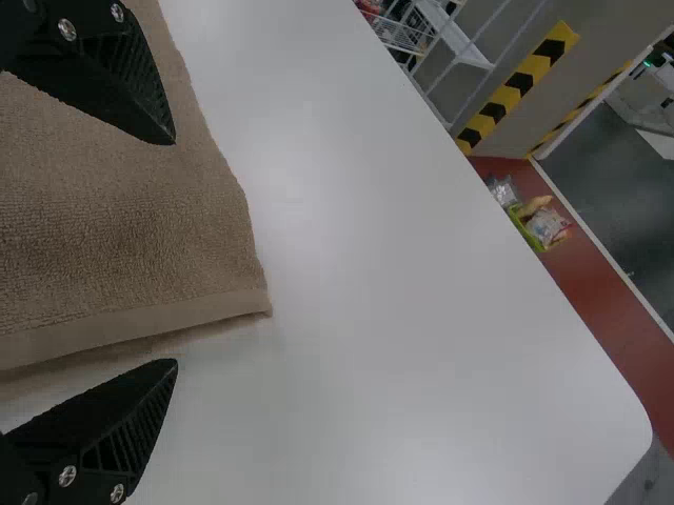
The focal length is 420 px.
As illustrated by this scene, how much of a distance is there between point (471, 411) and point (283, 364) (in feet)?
0.489

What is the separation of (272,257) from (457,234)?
0.217 metres

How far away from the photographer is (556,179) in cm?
298.7

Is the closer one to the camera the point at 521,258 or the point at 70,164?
the point at 70,164

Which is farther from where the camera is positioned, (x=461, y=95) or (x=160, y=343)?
(x=461, y=95)

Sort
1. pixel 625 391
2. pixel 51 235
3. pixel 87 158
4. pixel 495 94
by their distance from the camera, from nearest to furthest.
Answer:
pixel 51 235 → pixel 87 158 → pixel 625 391 → pixel 495 94

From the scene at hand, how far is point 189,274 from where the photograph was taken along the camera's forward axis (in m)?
0.252

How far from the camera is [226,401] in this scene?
0.758 feet

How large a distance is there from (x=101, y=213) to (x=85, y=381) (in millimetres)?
93

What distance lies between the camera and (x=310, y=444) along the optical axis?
238 mm

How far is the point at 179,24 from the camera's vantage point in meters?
0.413

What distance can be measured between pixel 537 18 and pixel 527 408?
2.154 m

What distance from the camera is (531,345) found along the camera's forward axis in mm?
384

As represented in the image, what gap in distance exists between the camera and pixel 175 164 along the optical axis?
28.2 centimetres

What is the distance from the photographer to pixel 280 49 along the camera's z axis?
48.1 cm

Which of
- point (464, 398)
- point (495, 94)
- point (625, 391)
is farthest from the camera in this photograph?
point (495, 94)

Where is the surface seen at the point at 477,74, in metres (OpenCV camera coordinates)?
(0.721, -0.939, 2.193)

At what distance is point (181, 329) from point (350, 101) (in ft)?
1.134

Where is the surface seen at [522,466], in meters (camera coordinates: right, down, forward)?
(0.132, 0.158, 0.300)

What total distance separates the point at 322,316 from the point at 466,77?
7.510 ft

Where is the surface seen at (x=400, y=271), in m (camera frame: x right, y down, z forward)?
(0.051, 0.019, 0.360)

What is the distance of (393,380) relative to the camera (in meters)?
0.291

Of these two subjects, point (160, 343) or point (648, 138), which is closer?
point (160, 343)
